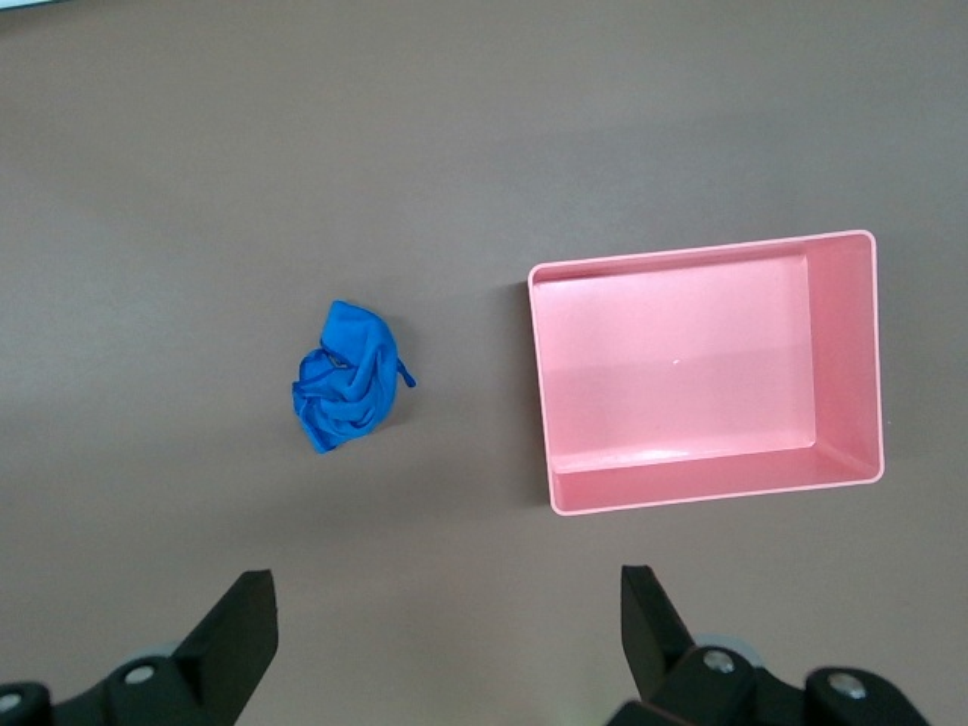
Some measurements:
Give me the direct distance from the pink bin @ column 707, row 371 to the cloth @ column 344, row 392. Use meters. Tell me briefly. Somewhere around 0.389 meters.
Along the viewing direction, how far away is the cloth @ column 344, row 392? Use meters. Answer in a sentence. I'd say 0.598 meters.
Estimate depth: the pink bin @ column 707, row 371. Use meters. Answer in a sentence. It's 0.638 meters away.
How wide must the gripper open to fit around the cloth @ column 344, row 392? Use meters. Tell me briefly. Approximately 0.120 meters.
